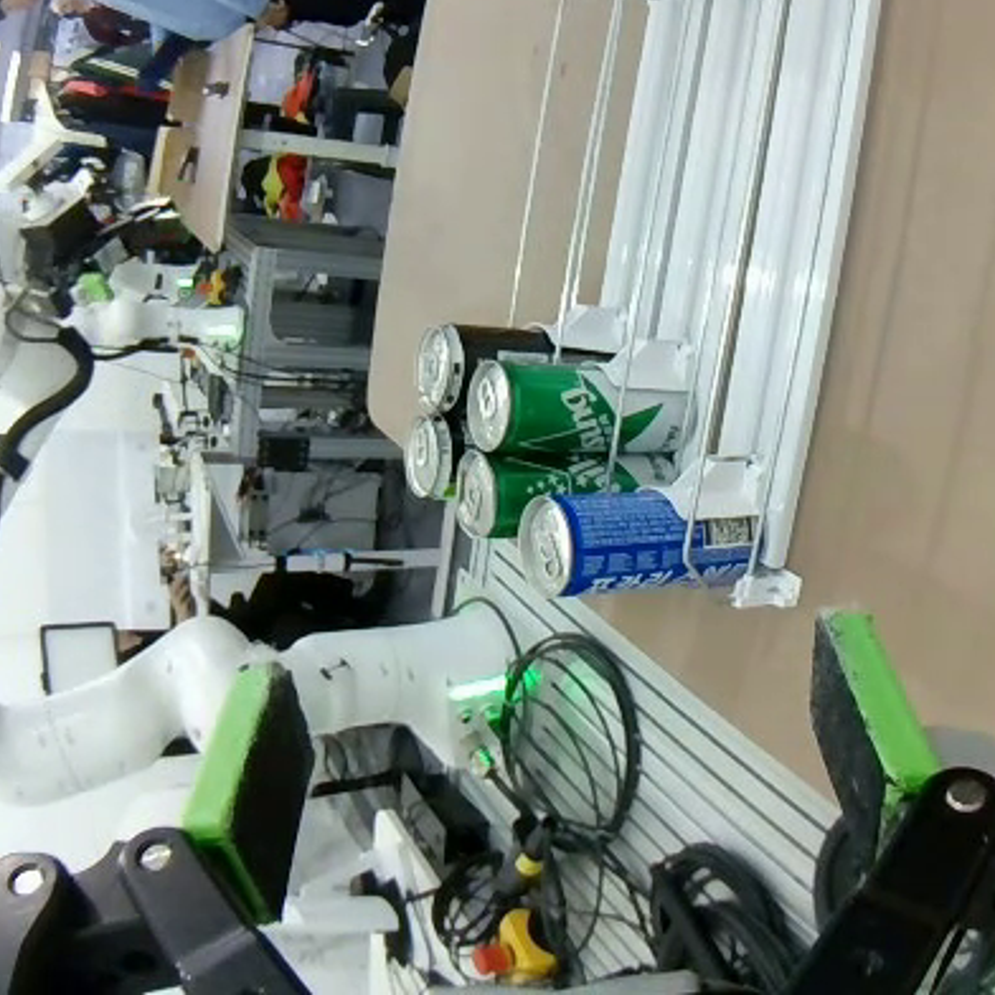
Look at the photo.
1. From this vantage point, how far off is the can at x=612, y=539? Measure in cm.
45.6 centimetres
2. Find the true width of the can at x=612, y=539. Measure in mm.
49 millimetres
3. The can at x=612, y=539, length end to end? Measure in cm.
13.0 centimetres
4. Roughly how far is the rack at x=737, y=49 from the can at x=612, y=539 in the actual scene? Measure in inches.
12.6 inches
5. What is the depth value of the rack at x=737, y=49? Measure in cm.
55.5 centimetres
